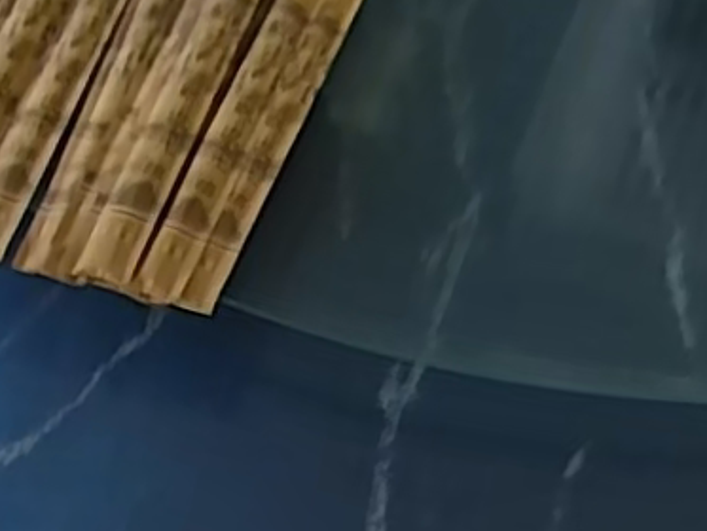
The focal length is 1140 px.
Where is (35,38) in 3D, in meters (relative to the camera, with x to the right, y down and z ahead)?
(-0.140, -0.099, 0.505)

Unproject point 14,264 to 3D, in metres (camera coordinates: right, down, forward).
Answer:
(-0.130, 0.000, 0.434)

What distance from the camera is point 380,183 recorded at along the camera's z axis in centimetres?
51.1

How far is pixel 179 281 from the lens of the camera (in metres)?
0.421

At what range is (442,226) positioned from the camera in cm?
49.5

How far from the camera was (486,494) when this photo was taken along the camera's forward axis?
16.52 inches

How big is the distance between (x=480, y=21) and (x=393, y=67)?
1.96 inches

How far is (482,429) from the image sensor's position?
436 millimetres

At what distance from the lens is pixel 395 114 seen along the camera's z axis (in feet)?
1.761

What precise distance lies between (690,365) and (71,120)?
270 mm

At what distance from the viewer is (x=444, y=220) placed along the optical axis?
1.629ft

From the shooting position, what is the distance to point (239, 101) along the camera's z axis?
0.475 m

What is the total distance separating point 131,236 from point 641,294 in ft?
0.683

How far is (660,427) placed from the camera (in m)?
0.440

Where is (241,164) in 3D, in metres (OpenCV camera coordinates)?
(-0.045, -0.040, 0.458)

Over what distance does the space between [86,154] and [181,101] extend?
4.5cm

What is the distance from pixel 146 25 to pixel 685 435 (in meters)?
0.285

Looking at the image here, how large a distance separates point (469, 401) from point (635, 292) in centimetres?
8.8
